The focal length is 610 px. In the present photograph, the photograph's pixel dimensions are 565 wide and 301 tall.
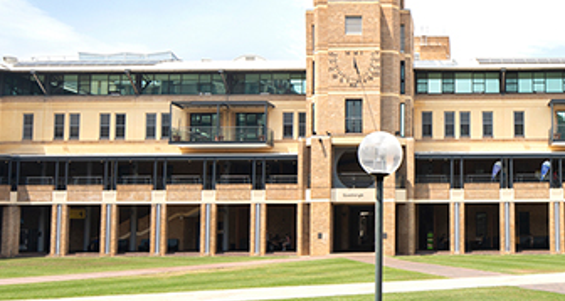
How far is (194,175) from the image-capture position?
161 feet

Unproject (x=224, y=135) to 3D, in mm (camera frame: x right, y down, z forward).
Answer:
(-4181, -1113, 48175)

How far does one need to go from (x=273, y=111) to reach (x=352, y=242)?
11874mm

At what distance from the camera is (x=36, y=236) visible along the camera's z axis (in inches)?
1996

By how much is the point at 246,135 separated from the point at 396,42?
13592 millimetres

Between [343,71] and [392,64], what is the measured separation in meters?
3.52

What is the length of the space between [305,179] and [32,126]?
22182 millimetres

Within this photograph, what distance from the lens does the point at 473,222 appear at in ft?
152

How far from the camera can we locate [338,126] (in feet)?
136

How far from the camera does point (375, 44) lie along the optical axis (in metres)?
40.9

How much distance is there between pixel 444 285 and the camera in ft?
65.9

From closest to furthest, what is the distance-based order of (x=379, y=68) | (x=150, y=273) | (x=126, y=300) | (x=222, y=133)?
(x=126, y=300) → (x=150, y=273) → (x=379, y=68) → (x=222, y=133)

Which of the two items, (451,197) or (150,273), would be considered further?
(451,197)

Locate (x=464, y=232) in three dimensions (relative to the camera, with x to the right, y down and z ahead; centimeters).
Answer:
(1336, 601, 4309)

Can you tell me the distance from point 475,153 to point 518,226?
8.38 m

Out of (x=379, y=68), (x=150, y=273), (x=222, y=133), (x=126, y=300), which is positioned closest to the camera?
(x=126, y=300)

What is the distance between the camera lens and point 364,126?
40.8 meters

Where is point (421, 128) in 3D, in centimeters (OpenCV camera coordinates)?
(1066, -168, 4578)

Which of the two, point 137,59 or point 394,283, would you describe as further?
point 137,59

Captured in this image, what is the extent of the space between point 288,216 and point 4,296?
98.6 ft

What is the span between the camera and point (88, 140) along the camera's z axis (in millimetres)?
50507

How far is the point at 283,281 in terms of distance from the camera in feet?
74.0

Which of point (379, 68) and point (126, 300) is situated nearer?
point (126, 300)
